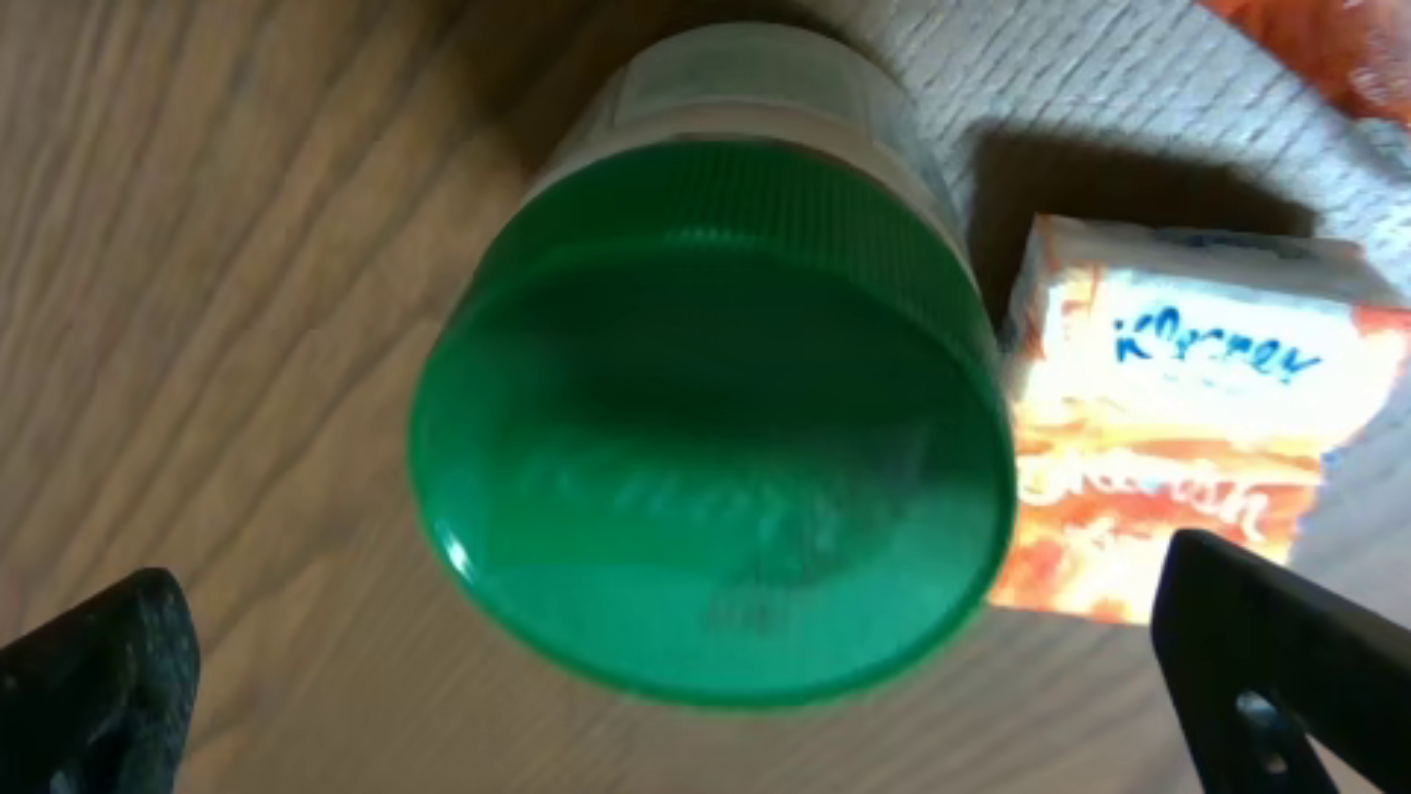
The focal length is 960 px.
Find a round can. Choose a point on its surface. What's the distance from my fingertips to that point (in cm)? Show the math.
Where the fingertips would meet: at (650, 640), depth ≈ 9.5 cm
Round can: at (709, 454), depth ≈ 9.8 cm
Forward = object depth − fingertip depth = 9.8 − 9.5 = 0.3 cm
Right of the fingertips ≈ 0.6 cm
Down from the fingertips ≈ -1.8 cm
Straight-line distance = √(forward² + right² + down²) = √(0.3² + 0.6² + (-1.8)²) = 1.9 cm
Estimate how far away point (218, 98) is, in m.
0.18
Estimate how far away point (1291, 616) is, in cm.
7.6
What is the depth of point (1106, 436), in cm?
15.2
